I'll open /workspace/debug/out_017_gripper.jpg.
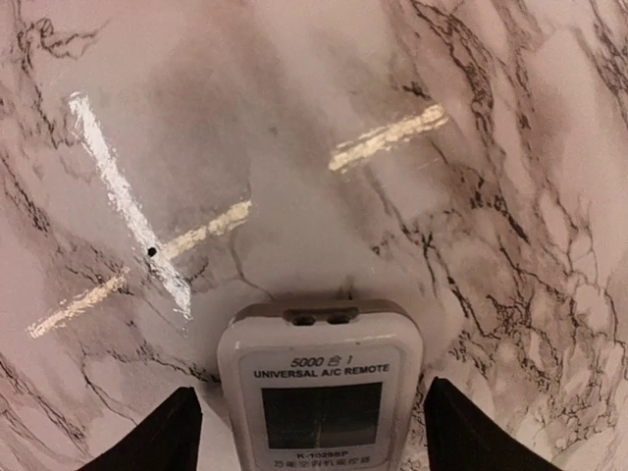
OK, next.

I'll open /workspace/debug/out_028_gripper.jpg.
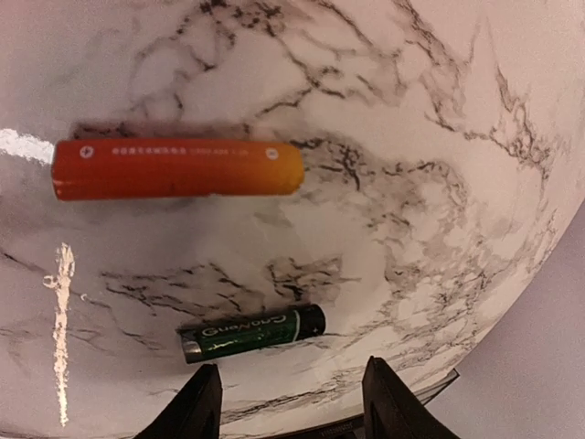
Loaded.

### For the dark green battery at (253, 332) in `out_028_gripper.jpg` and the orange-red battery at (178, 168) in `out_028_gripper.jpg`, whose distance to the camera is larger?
dark green battery

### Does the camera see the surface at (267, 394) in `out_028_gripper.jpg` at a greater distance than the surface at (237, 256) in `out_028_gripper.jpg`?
Yep.

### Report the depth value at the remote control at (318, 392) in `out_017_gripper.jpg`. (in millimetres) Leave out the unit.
75

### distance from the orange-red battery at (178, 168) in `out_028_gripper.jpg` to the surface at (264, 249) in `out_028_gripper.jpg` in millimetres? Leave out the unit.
35

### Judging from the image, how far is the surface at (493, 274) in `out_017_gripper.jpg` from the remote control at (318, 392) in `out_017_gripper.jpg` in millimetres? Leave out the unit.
64

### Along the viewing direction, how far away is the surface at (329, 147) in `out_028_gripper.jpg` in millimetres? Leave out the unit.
68

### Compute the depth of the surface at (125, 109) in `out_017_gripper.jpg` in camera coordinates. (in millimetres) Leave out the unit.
79

